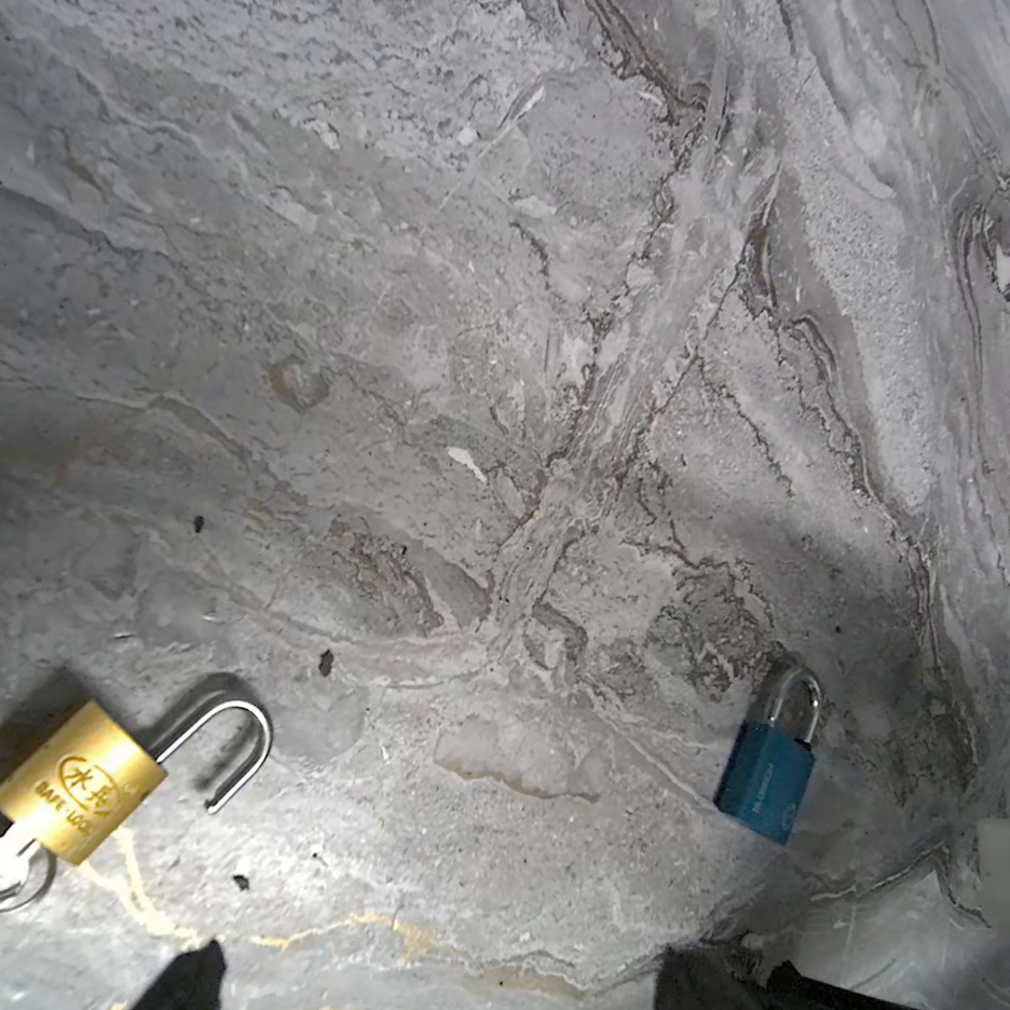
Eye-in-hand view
If the picture were rotated 90 degrees to the right, would the blue padlock at x=767, y=770 sit below or above the open-shackled brass padlock at x=91, y=775?
Below
When the wrist drifts left in the image from above the blue padlock at x=767, y=770, is it going away from or toward the open-shackled brass padlock at x=91, y=775?
Toward
